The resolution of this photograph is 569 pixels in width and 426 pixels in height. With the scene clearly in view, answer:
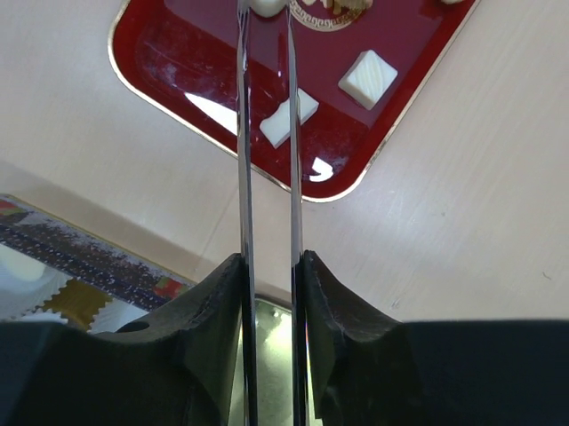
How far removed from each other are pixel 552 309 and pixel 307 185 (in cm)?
21.1

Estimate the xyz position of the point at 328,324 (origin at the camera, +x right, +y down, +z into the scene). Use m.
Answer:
(0.009, 0.023, 0.073)

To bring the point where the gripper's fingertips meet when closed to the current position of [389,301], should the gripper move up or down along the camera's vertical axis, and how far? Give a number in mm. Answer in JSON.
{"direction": "down", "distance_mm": 42}

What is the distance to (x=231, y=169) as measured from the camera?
0.229 m

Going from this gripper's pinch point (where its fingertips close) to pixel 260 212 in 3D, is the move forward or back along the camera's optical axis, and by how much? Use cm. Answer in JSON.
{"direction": "forward", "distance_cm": 8.6}

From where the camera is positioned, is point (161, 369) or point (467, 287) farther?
point (467, 287)

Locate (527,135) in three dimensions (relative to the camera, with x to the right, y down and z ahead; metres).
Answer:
(0.167, -0.056, 0.240)

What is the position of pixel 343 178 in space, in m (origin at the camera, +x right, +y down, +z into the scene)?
(0.037, -0.024, 0.225)

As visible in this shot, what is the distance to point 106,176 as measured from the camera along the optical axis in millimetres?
224

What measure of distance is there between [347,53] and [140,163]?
149 mm

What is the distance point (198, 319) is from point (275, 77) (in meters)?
0.179

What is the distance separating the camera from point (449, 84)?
23.0 centimetres

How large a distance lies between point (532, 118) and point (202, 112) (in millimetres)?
222

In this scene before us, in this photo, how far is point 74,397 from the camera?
3.6cm

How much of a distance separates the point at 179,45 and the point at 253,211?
4.43 inches

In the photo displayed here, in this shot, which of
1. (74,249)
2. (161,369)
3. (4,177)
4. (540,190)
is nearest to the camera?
(161,369)

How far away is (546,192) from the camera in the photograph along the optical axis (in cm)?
24.7

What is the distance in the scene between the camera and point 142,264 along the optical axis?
22.5 centimetres

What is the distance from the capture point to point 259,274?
0.792 ft

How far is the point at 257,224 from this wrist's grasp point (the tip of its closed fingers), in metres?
0.089

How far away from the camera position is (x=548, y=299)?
0.855 feet

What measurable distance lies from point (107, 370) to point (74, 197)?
0.219 meters

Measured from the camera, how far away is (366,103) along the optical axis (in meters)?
0.219

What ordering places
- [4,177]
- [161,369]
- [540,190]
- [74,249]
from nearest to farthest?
[161,369] < [74,249] < [4,177] < [540,190]

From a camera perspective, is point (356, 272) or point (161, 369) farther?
point (356, 272)

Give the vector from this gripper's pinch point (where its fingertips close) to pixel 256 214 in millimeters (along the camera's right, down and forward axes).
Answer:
(-15, -20, 86)

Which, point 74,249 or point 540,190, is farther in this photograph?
point 540,190
